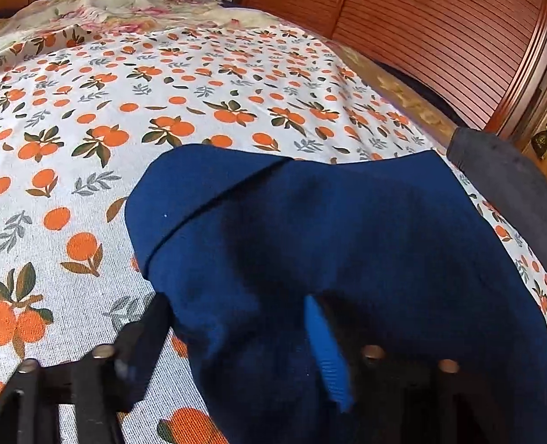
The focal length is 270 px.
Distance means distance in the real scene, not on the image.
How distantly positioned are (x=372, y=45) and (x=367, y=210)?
864 millimetres

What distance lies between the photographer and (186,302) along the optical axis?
0.343 ft

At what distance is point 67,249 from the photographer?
0.399 feet

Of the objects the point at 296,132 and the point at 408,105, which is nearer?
the point at 296,132

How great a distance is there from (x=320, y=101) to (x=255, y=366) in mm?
364

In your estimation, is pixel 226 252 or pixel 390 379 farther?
pixel 226 252

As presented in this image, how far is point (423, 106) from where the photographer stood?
49.6 centimetres

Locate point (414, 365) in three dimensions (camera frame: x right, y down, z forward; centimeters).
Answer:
(4.5, 4.3, 6.8)

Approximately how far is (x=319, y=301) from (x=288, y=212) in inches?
1.89

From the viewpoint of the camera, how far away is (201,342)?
0.100 meters

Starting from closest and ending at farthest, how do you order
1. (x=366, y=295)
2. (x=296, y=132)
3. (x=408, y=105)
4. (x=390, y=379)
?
(x=390, y=379) < (x=366, y=295) < (x=296, y=132) < (x=408, y=105)

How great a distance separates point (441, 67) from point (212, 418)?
2.877 ft

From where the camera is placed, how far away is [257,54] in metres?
0.463

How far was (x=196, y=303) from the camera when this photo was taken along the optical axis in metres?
0.104

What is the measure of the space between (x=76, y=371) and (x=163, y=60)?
16.44 inches

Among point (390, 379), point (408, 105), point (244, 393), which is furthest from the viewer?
point (408, 105)

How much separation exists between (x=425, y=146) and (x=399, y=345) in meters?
0.397

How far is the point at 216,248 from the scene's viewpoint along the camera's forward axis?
0.113 m

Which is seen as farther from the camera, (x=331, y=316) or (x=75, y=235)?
(x=75, y=235)

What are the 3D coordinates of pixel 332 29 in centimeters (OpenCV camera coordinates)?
(24.1, -70.5, 81.3)

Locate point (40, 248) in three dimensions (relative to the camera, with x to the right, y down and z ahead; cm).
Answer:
(-13.3, 1.4, 11.4)

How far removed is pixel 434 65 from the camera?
59.0 cm

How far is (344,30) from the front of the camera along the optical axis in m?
0.776
